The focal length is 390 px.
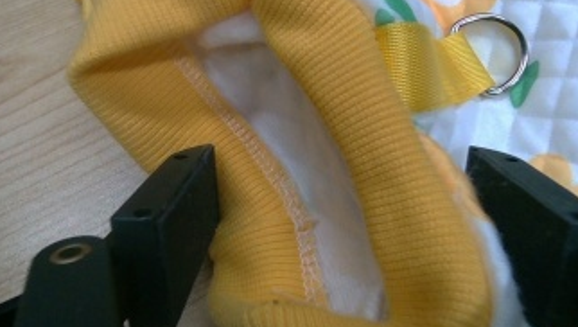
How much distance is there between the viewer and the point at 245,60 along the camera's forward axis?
91 mm

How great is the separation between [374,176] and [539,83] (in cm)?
7.0

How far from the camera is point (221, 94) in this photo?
3.72 inches

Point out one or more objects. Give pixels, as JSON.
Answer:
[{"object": "metal ring", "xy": [496, 53]}]

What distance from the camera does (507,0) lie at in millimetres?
113

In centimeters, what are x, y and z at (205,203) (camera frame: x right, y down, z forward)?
(-1.7, 0.8, 8.0)

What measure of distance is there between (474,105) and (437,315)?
0.071 metres

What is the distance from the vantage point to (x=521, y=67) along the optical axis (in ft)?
0.364

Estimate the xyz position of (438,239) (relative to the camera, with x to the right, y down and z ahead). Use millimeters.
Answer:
(25, 13, 64)

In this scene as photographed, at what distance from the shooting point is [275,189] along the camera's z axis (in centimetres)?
9.6

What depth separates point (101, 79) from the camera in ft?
0.285

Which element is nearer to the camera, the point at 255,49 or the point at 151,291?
the point at 151,291

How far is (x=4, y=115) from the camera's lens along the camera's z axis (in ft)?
0.382

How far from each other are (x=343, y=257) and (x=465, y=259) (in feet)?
0.105

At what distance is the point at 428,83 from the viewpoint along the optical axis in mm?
93

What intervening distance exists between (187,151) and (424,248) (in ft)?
0.168

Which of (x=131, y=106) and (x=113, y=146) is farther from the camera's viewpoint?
(x=113, y=146)

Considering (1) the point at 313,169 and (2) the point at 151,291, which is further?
(1) the point at 313,169
